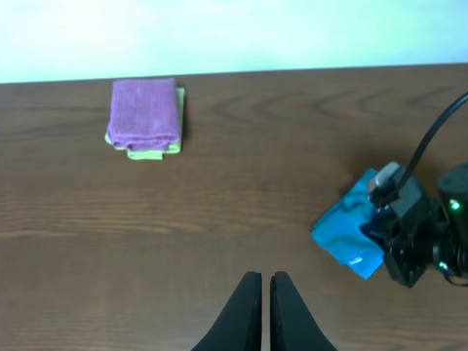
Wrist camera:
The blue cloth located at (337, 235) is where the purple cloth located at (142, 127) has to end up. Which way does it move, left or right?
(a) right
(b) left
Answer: (a) right
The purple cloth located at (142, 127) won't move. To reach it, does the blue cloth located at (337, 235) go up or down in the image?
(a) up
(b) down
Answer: (a) up
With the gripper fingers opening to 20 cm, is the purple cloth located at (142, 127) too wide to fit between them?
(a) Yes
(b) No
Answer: (b) No
